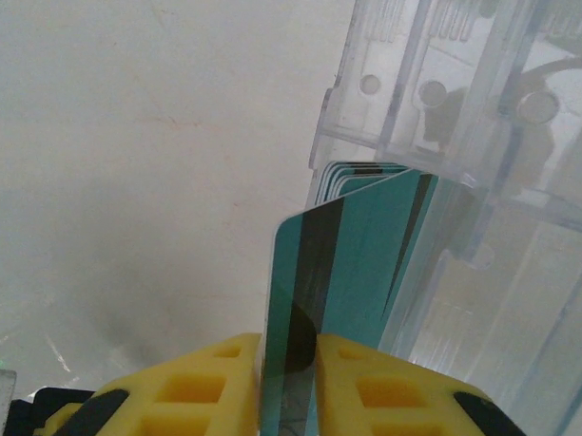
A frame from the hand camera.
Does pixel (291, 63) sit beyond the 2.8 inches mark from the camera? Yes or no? yes
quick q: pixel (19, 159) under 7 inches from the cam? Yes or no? no
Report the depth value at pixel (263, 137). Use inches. 6.3 inches
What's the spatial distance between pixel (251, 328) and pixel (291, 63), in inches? 4.9 inches
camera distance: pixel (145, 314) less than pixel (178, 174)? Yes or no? no
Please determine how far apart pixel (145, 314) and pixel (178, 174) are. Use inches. 3.5 inches
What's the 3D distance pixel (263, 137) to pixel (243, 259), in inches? 2.3 inches
